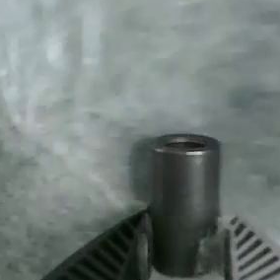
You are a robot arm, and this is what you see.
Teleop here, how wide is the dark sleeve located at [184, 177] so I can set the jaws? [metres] Approx. 0.019 metres.
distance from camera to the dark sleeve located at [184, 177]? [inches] Approx. 4.3 inches.
